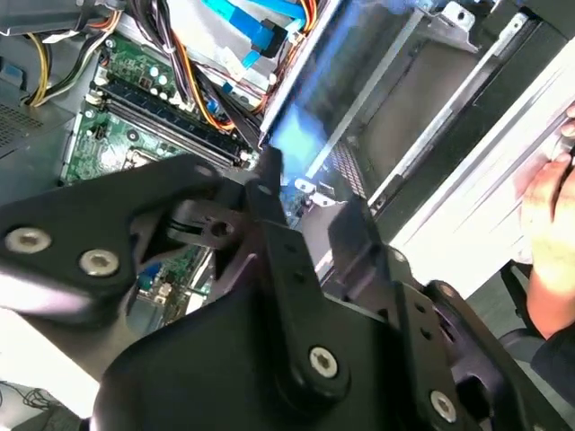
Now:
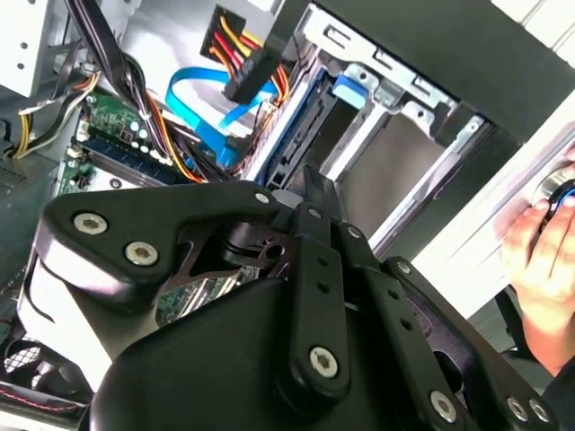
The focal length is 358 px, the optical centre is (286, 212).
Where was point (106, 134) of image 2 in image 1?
[124, 81]
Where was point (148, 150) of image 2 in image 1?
[167, 97]
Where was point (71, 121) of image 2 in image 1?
[89, 68]
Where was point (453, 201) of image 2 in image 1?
[492, 109]
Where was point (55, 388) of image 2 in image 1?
hidden
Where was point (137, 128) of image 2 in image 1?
[156, 74]
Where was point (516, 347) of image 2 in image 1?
[526, 324]
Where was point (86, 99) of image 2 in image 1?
[106, 42]
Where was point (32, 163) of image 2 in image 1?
[48, 114]
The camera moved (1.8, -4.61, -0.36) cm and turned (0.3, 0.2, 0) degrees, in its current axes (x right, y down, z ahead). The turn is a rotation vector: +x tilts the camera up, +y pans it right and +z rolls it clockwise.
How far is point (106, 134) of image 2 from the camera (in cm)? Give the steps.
Same point in image 1: (124, 81)
Lens distortion: small
With the camera's turn undone = (124, 81) rotated by (-0.3, -0.2, 0) degrees = (123, 83)
Disparity in y = 83 - 134 = -51 px
Pixels from centre = 83 - 212 = -129 px
Depth = (focal length * move down - pixels from centre * move ahead) / disparity = (358 * (-4.61) - (-129) * (-0.36)) / (-51) = (-1650.38 - 46.44) / (-51) = -1696.82 / (-51) = 33.3 cm
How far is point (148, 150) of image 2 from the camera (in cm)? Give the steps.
Same point in image 1: (167, 97)
Lens distortion: small
With the camera's turn undone = (167, 97) rotated by (-0.3, -0.2, 0) degrees = (166, 99)
Disparity in y = 99 - 150 = -51 px
Pixels from centre = 99 - 212 = -113 px
Depth = (focal length * move down - pixels from centre * move ahead) / disparity = (358 * (-4.61) - (-113) * (-0.36)) / (-51) = (-1650.38 - 40.68) / (-51) = -1691.06 / (-51) = 33.2 cm
